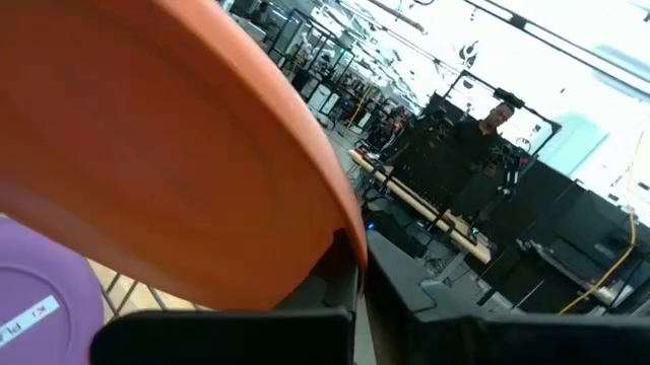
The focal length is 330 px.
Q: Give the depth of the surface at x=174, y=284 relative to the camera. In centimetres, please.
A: 16.5 cm.
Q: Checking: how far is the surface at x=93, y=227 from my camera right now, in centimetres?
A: 15.8 cm.
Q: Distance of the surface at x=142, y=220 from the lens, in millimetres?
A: 155 mm.
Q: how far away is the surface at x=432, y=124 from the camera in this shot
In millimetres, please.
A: 2459 mm.
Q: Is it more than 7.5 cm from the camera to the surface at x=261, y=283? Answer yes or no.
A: Yes.
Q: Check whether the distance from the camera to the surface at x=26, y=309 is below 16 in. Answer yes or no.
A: Yes.
